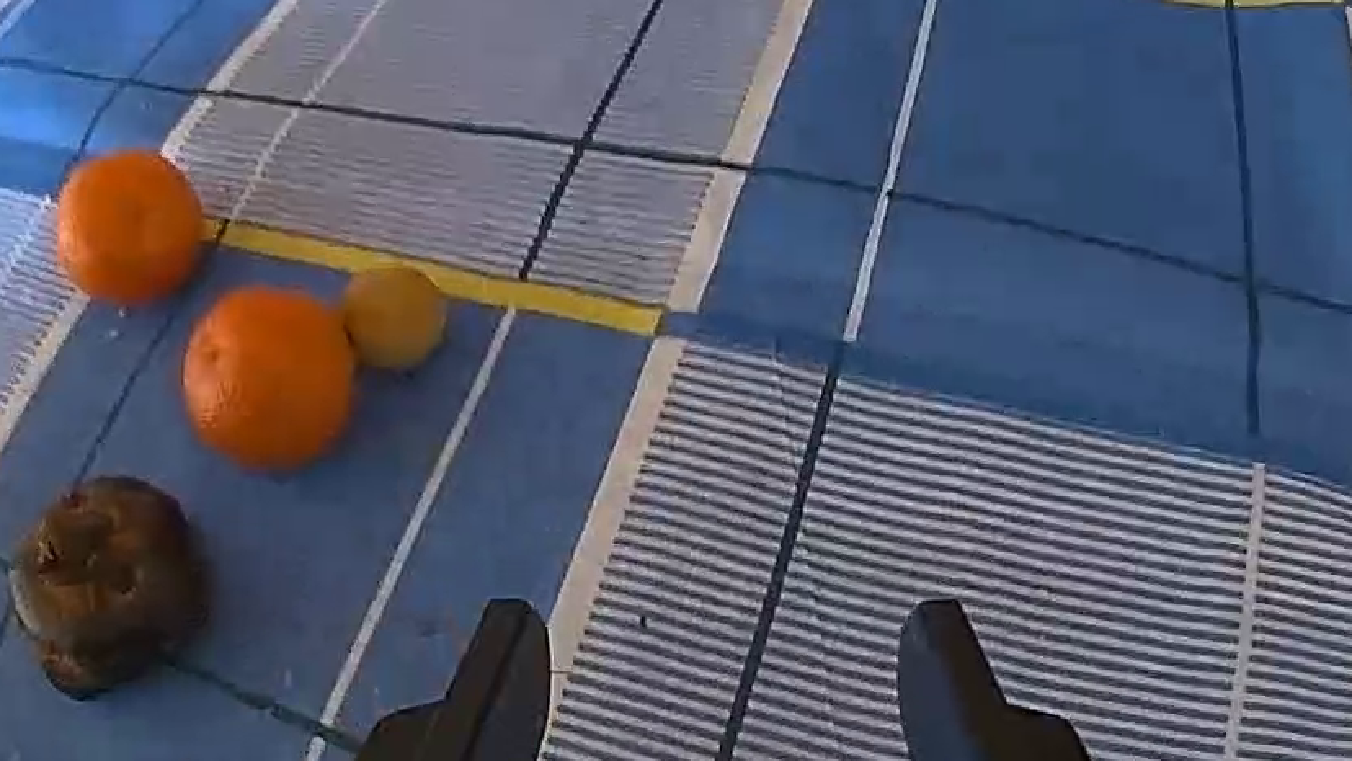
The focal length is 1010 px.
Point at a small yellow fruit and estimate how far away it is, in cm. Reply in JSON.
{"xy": [397, 315], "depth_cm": 21.3}
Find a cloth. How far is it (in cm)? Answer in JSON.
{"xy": [1071, 133], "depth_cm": 24.2}
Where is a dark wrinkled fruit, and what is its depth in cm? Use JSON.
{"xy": [108, 585], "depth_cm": 17.4}
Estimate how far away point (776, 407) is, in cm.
20.9
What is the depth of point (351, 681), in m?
0.183
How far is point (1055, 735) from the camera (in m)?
0.089
